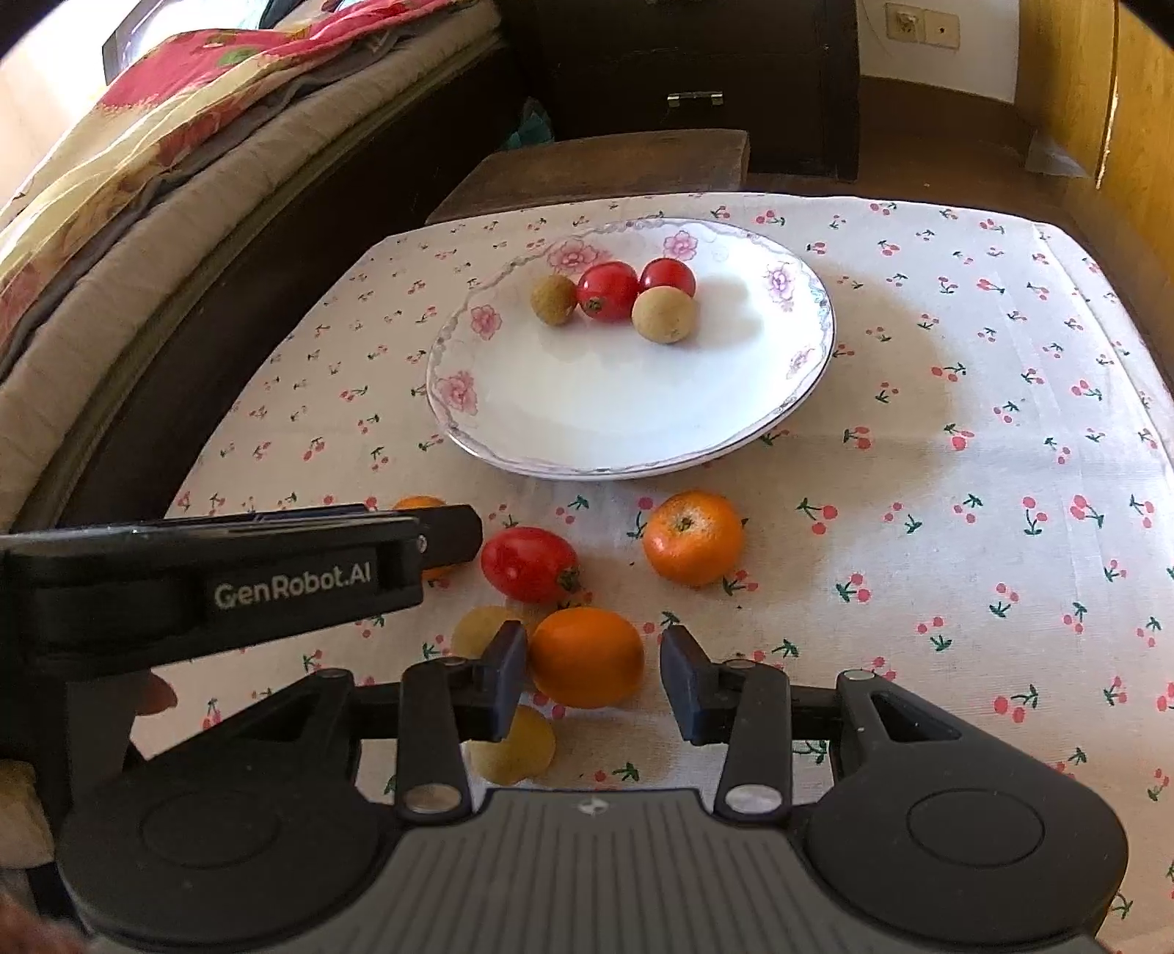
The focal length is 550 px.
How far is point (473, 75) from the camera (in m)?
0.600
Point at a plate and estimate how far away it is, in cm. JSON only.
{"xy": [801, 389], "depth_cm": 18.5}
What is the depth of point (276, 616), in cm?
8.9
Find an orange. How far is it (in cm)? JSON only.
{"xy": [587, 657], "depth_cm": 13.2}
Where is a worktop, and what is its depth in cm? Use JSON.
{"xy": [954, 381], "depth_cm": 21.0}
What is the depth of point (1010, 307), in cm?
22.3
